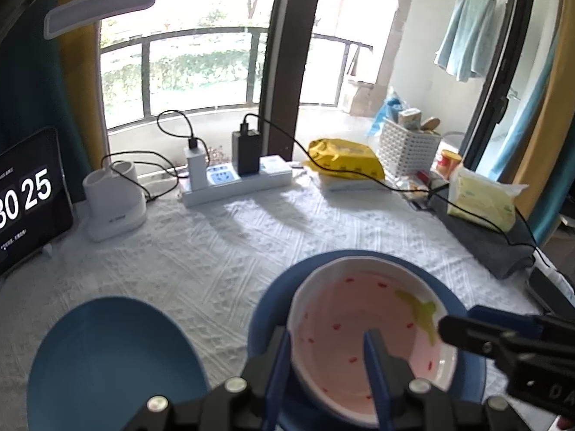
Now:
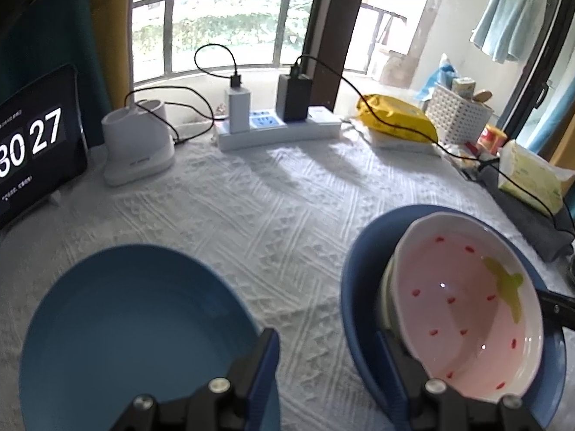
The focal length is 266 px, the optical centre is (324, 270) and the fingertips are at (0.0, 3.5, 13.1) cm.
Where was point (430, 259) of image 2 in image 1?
[344, 297]
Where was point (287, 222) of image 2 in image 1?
[237, 271]
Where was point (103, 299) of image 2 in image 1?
[92, 339]
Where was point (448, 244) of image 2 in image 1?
[359, 283]
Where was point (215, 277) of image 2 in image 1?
[172, 324]
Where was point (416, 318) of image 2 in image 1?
[336, 349]
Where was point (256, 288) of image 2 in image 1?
[210, 329]
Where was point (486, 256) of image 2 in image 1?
[398, 289]
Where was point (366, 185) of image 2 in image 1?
[311, 230]
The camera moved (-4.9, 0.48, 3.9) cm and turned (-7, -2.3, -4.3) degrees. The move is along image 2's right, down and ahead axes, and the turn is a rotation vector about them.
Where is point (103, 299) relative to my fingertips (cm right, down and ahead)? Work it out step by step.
Same point in image 1: (92, 339)
Lens distortion: too large to triangulate
Depth ~ 14.3 cm
Right of the camera ~ -16.1 cm
Down from the camera ~ 2.1 cm
Offset = (right, down, depth) - fingertips = (-16.1, 2.1, 14.3) - (0.0, 3.5, 13.1) = (-16.1, -1.4, 1.2) cm
Between the fingers? no
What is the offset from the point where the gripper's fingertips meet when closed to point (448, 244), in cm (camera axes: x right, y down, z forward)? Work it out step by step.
Same point in image 1: (359, 283)
Lens distortion: too large to triangulate
Depth ~ 16.7 cm
Right of the camera ~ 8.5 cm
Down from the camera ~ -1.8 cm
Offset = (right, down, depth) - fingertips = (8.5, -1.8, 16.7) - (0.0, 3.5, 13.1) = (8.5, -5.3, 3.6) cm
Between the fingers? no
